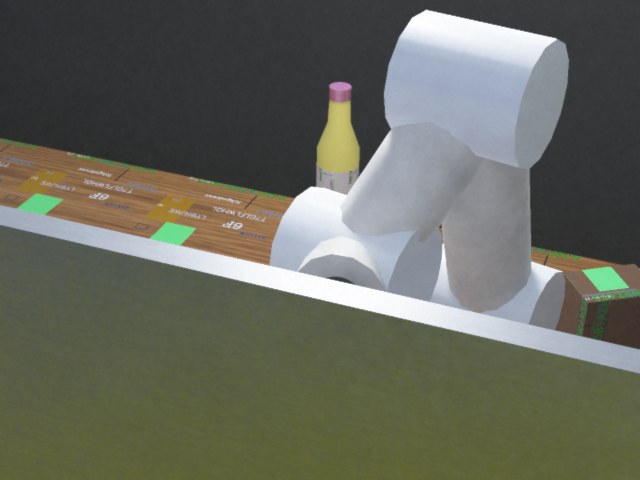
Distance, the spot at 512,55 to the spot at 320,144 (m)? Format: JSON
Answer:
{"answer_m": 0.67}
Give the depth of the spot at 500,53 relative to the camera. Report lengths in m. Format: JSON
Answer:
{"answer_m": 0.84}
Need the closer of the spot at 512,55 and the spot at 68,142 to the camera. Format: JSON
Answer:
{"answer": "spot at 512,55"}
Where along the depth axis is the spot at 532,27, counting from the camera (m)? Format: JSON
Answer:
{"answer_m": 1.75}
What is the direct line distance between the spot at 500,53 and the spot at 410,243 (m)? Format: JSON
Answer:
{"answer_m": 0.18}
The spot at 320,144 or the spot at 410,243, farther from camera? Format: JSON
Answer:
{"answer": "spot at 320,144"}
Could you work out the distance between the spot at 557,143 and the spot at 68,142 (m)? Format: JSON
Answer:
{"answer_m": 1.01}
